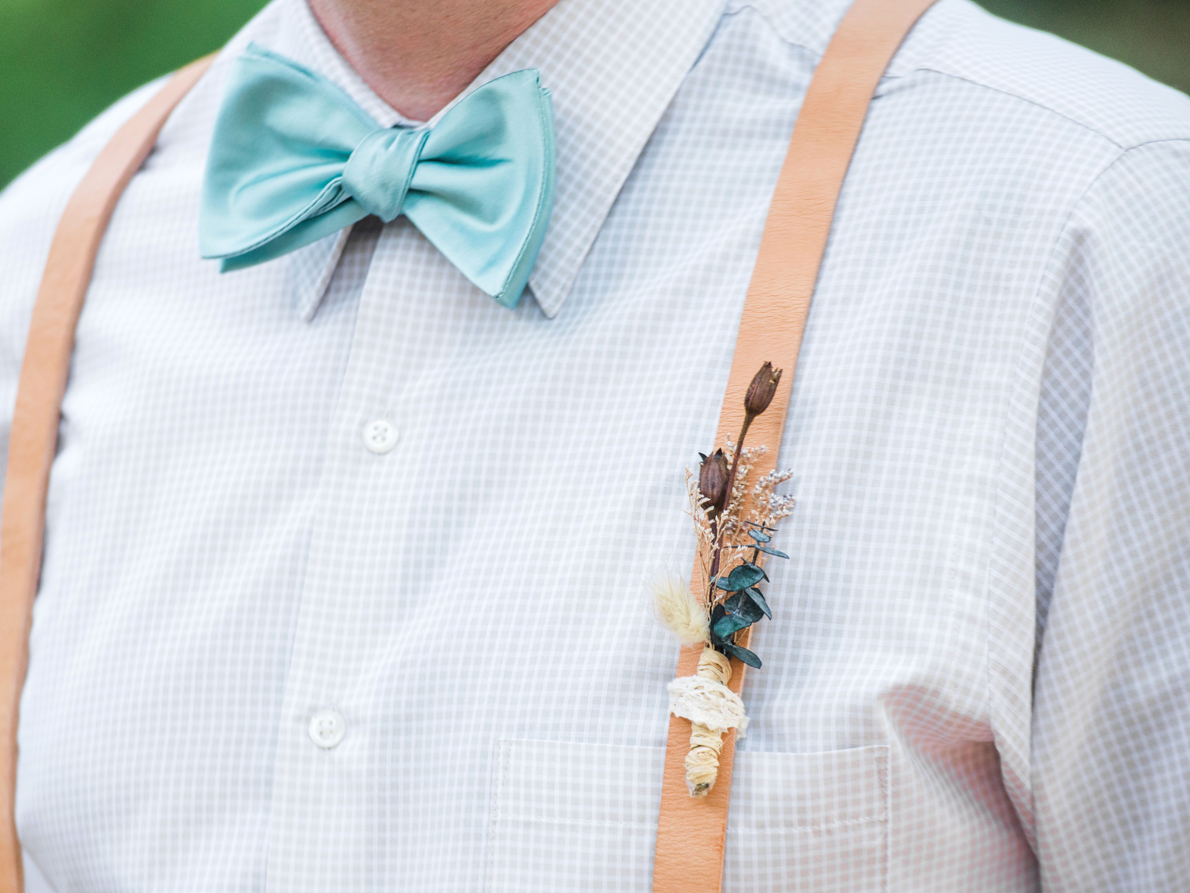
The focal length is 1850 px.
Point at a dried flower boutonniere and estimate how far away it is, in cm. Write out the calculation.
Position in the image: (726, 582)
Edge pixels: (692, 794), (762, 365)
Size in pixels = sqrt((762 - 692)**2 + (794 - 365)**2) = 435 px
Physical size ~ 12.9 cm
Distance from the camera = focal length * physical size / size in pixels = 1850 * 12.9 / 435 = 54.9 cm
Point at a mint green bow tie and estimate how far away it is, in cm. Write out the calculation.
Position in the image: (378, 173)
Edge pixels: (209, 157), (553, 188)
Size in pixels = sqrt((553 - 209)**2 + (188 - 157)**2) = 345 px
Physical size ~ 11.8 cm
Distance from the camera = focal length * physical size / size in pixels = 1850 * 11.8 / 345 = 63.3 cm
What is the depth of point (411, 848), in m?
0.582
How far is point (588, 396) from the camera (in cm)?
59.8
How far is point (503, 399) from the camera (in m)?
0.605
